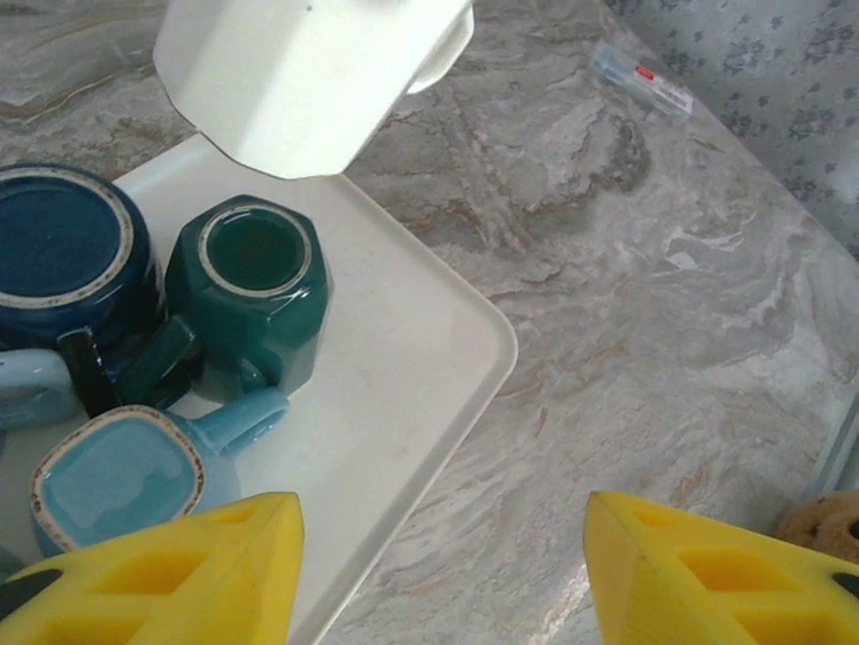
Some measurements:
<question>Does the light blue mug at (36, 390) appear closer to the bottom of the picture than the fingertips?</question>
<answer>no</answer>
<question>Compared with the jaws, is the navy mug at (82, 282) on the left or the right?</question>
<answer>left</answer>
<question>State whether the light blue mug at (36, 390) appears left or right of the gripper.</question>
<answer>left</answer>
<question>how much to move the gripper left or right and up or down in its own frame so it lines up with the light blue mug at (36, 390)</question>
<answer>18.3 cm to the left; 5.7 cm down</answer>
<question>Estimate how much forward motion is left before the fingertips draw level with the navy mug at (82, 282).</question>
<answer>roughly 13.9 cm</answer>
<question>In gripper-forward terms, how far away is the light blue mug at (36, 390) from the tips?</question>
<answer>roughly 12.9 cm</answer>
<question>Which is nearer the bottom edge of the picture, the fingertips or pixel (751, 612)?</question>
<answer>pixel (751, 612)</answer>
